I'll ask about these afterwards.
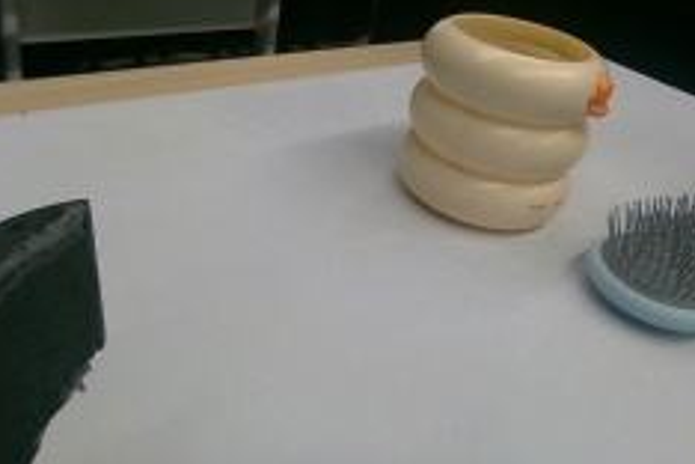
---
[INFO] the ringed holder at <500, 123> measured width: 3.8 inches.
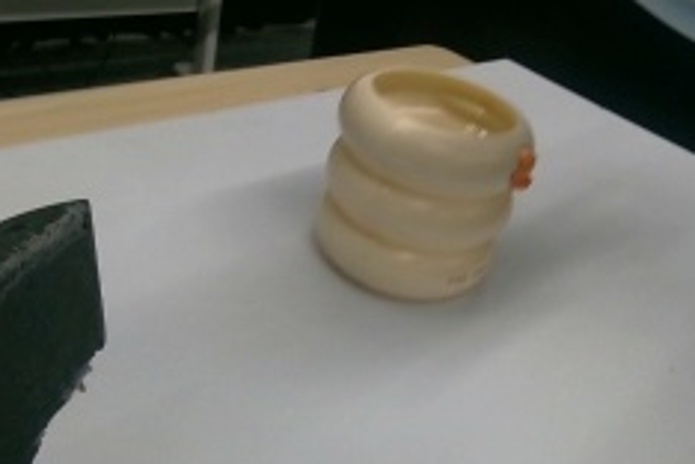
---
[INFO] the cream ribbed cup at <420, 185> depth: 12.0 inches.
